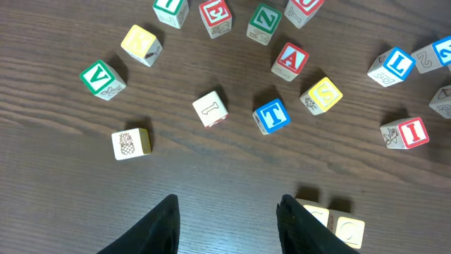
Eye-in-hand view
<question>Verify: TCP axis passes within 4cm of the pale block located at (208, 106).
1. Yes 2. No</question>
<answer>1</answer>
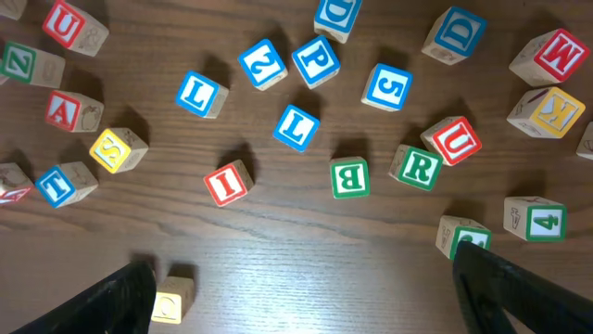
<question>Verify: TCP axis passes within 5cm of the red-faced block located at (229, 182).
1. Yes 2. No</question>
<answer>2</answer>
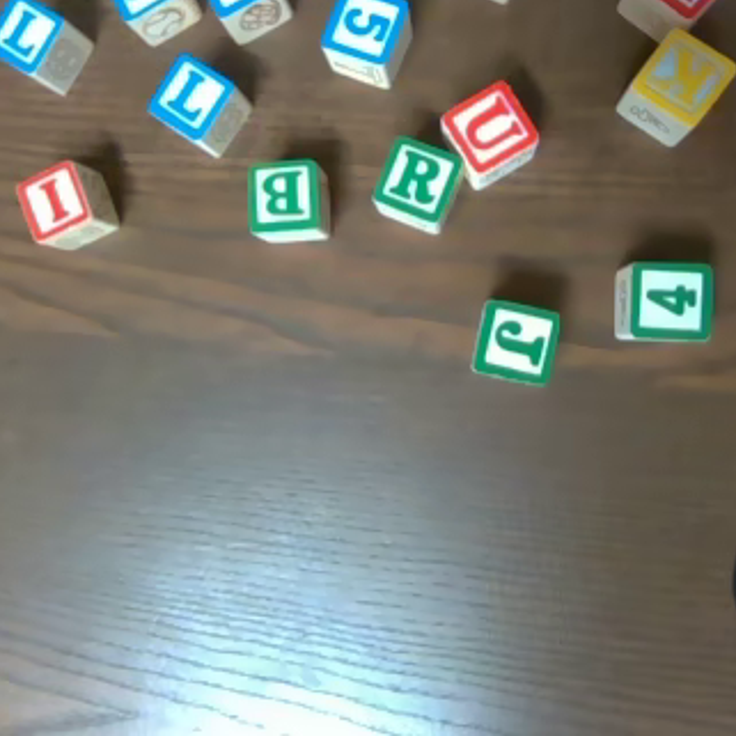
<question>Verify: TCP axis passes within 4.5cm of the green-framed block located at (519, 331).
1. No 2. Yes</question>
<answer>1</answer>
